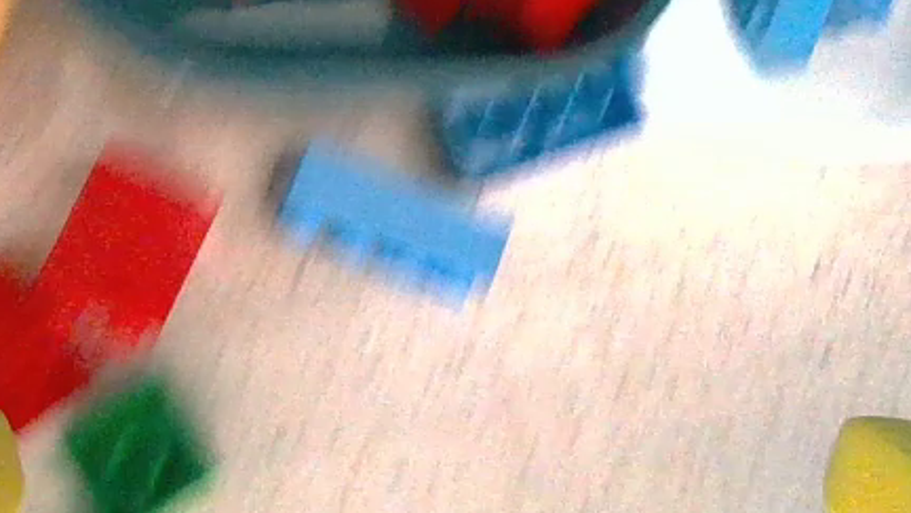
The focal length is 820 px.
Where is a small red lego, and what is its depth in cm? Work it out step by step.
Location: (110, 277)
Edges: (62, 232), (178, 291)
Size in pixels = √((178 - 62)² + (291 - 232)²) = 130 px
Real size ≈ 3.1 cm
Depth = focal length × real size / size in pixels = 820 × 3.1 / 130 = 19.6 cm
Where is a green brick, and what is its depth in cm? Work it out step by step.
Location: (140, 457)
Edges: (105, 402), (159, 510)
Size in pixels = √((159 - 105)² + (510 - 402)²) = 121 px
Real size ≈ 3.0 cm
Depth = focal length × real size / size in pixels = 820 × 3.0 / 121 = 20.3 cm
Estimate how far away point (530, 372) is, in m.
0.268
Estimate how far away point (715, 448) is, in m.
0.292
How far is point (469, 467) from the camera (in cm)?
26.0
